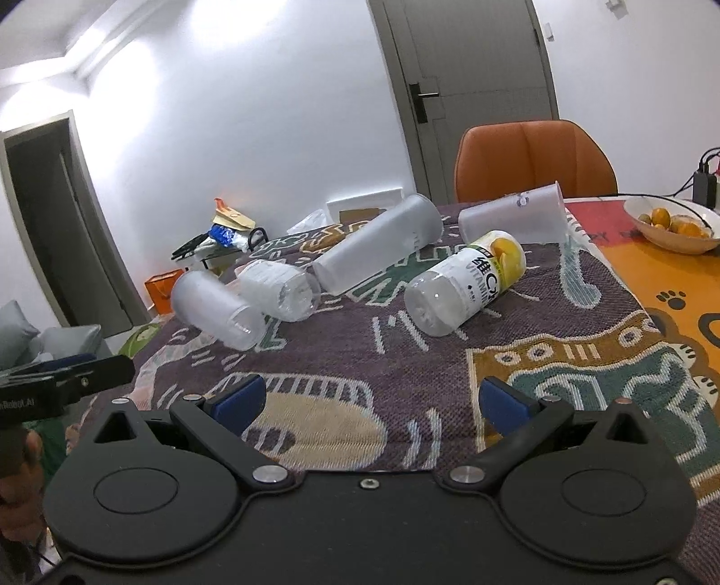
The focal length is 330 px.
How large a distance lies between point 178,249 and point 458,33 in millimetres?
2244

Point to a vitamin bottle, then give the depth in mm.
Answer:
[466, 281], 294 mm

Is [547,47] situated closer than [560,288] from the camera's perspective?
No

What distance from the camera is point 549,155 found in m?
0.78

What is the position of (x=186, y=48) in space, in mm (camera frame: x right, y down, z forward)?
(-1207, -1642, 1500)

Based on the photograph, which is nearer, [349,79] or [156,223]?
[349,79]

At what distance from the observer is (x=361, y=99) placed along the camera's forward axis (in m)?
1.62

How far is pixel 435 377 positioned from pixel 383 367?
0.05 m

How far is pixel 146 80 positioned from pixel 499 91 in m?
2.34

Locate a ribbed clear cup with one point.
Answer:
[279,290]

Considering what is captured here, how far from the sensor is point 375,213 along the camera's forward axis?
188.8 centimetres

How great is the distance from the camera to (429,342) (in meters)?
0.32

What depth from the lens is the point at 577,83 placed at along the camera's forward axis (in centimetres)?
108.1

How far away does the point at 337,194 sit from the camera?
76.00 inches

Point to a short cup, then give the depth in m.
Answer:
(513, 218), 0.412 m

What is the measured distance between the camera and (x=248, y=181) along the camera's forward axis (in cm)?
196.7

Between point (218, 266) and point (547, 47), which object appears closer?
point (547, 47)

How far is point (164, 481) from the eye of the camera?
0.05 m

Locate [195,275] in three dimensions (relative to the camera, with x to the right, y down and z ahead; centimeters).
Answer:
(-24.9, -3.2, 43.4)

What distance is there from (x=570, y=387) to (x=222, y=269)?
2204mm
